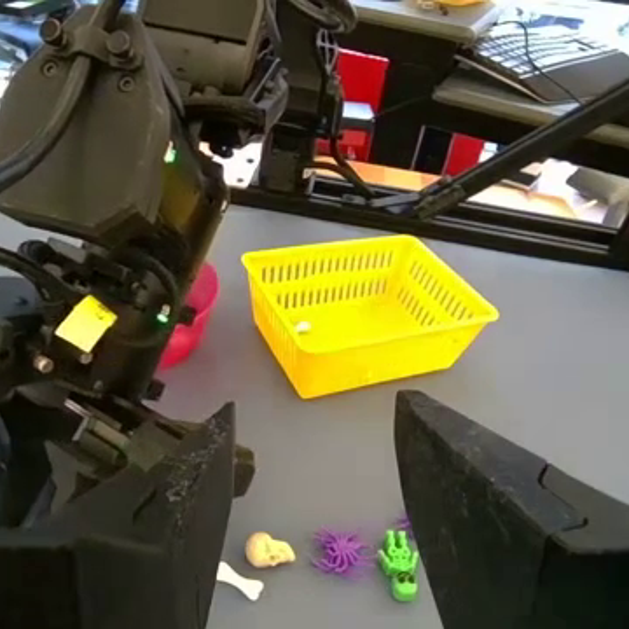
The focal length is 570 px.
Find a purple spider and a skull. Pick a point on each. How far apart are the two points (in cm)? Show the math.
Purple spider: pixel (343, 559), depth ~ 28.7 cm
Skull: pixel (269, 551), depth ~ 28.2 cm
Gap in the image plane ~ 3.8 cm
Depth gap = 28.7 - 28.2 = 0.5 cm
Distance = sqrt(gap in the image plane**2 + depth gap**2) = sqrt(3.8**2 + 0.5**2) = 3.8 cm
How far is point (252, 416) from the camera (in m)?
0.364
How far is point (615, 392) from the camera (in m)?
0.418
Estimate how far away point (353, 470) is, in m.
0.338
